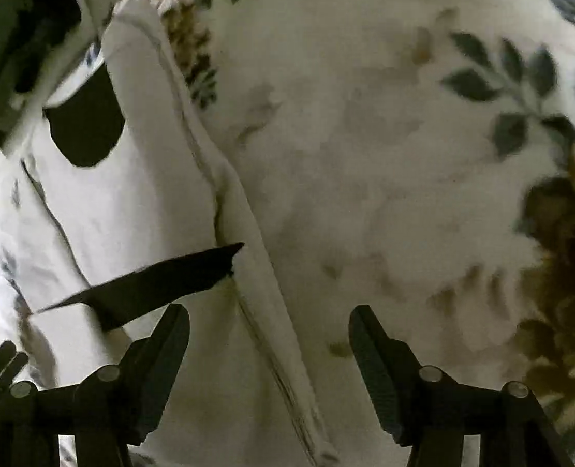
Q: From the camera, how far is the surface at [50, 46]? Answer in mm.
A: Maybe 264 millimeters.
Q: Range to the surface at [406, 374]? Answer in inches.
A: Roughly 2.9 inches from the viewpoint.
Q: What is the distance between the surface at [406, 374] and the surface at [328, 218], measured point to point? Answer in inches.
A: approx 4.6 inches
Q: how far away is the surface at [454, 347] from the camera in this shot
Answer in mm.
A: The surface at [454, 347] sits about 151 millimeters away.
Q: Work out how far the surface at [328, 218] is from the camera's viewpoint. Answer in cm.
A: Around 18.2 centimeters.
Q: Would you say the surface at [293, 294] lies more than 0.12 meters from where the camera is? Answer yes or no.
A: Yes.
